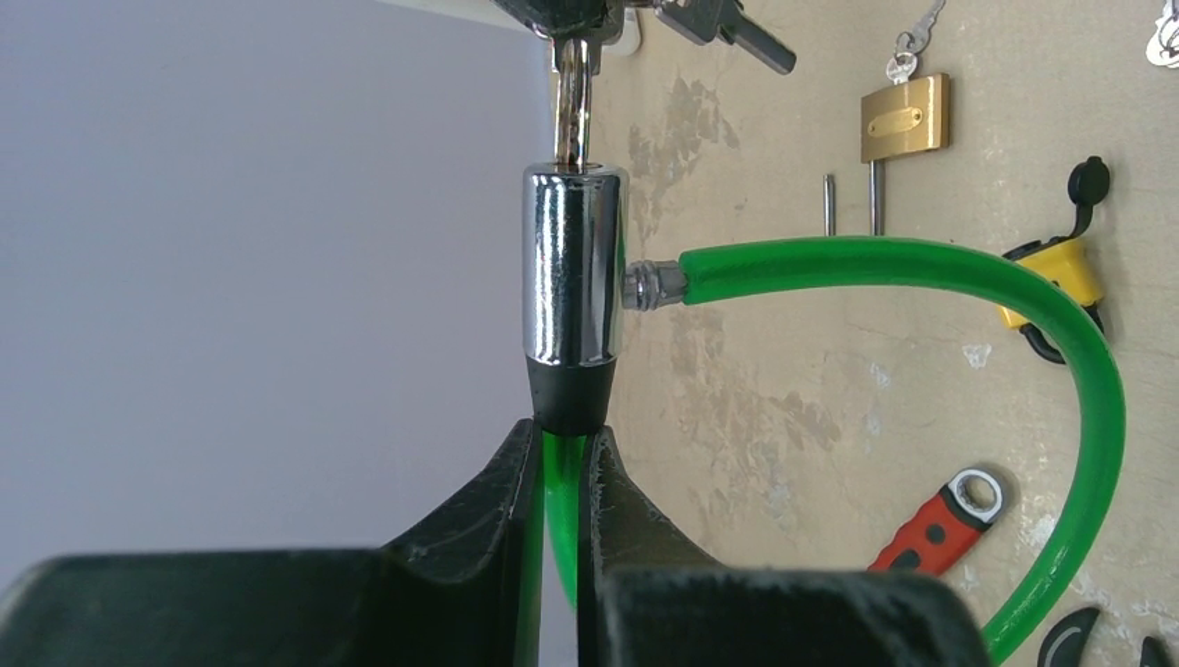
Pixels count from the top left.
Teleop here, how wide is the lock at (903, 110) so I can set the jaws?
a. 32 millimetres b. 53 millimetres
b. 53 millimetres
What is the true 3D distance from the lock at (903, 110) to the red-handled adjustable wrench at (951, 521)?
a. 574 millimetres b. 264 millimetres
b. 264 millimetres
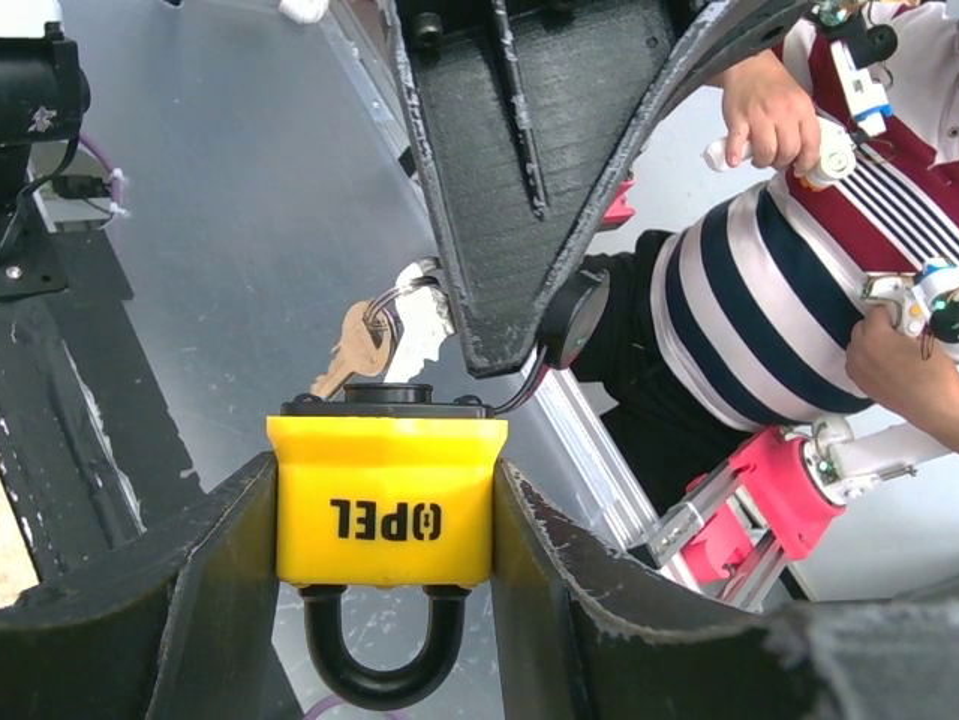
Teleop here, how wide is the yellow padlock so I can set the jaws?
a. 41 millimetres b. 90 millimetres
a. 41 millimetres
